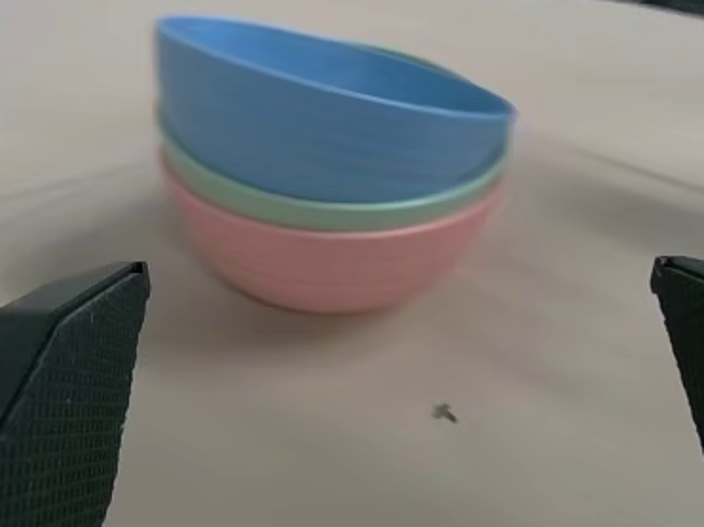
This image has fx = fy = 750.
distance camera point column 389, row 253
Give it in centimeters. 25 cm.
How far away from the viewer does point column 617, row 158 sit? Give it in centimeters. 42 cm.
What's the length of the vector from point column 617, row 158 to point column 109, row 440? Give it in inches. 15 in.
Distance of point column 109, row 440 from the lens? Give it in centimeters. 9 cm.
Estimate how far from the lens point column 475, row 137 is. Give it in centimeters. 24 cm.
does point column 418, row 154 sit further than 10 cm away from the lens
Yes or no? Yes.
